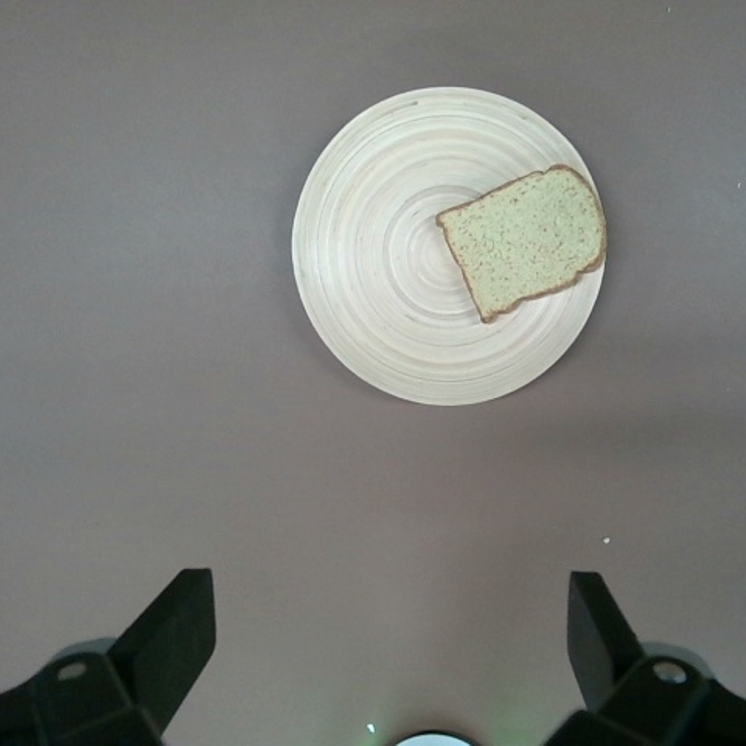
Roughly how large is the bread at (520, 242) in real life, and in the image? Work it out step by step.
Physical span ≈ 14.2 cm
Edge pixels: (461, 269), (600, 206)
Span in the image = sqrt((600 - 461)^2 + (269 - 206)^2) = 153 px
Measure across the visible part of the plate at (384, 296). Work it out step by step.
Physical span ≈ 30.3 cm
Edge pixels: (433, 89), (458, 404)
Span in the image = sqrt((458 - 433)^2 + (404 - 89)^2) = 316 px
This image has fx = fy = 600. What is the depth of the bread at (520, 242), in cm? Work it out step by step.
Depth = focal length * physical span / span in the image = 600 * 14.2 / 153 = 55.7 cm
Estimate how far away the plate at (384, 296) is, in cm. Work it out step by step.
Depth = focal length * physical span / span in the image = 600 * 30.3 / 316 = 57.5 cm
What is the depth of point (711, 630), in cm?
67.9
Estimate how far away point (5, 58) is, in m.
0.60
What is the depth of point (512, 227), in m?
0.58
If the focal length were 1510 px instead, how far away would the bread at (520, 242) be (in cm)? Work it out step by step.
Depth = focal length * physical span / span in the image = 1510 * 14.2 / 153 = 140.1 cm
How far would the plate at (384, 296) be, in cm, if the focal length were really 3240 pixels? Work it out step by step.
Depth = focal length * physical span / span in the image = 3240 * 30.3 / 316 = 310.7 cm
